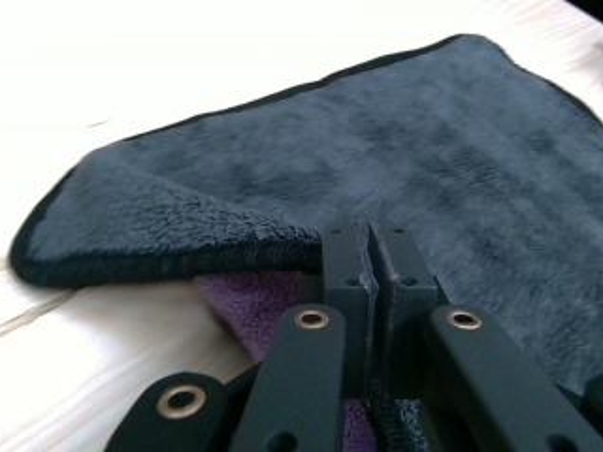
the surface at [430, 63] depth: 12.1in
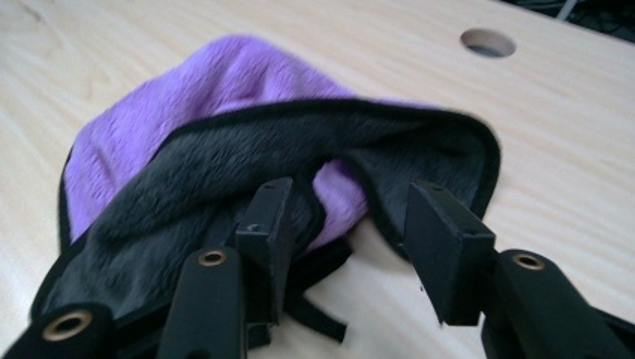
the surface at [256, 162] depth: 6.4in
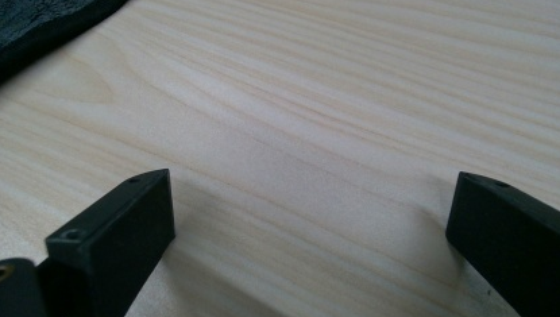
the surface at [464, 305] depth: 3.4in
